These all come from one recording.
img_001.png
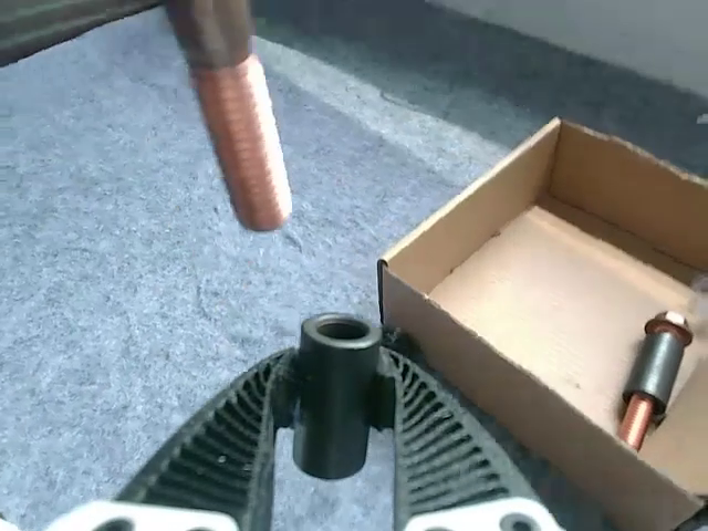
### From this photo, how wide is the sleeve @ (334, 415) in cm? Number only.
1.7

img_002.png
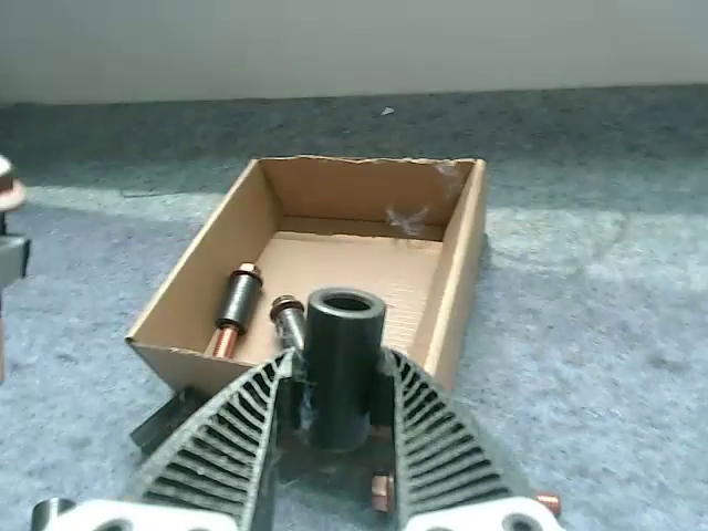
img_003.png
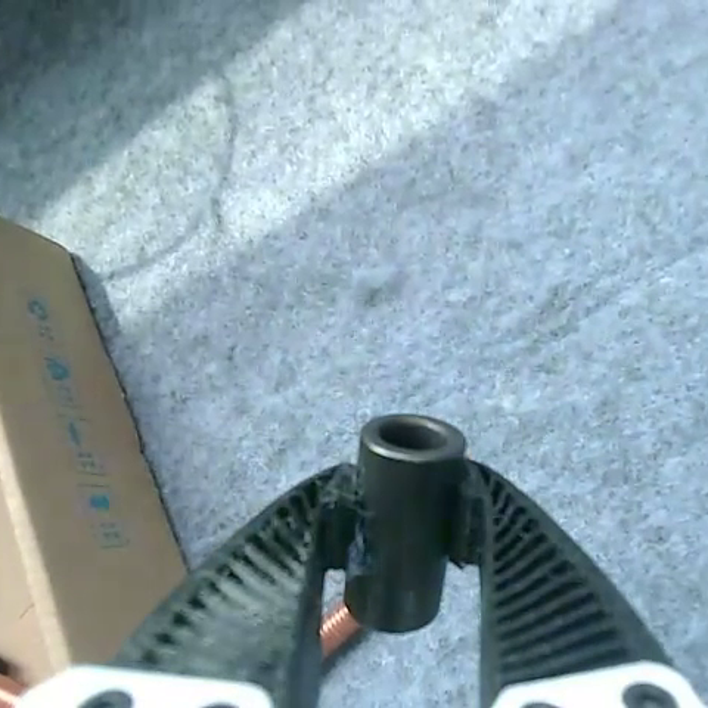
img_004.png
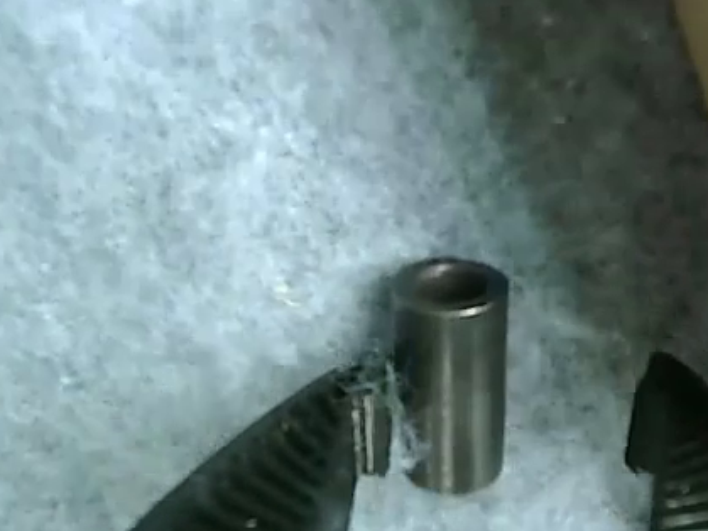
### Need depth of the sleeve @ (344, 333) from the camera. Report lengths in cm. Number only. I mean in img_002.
10.2

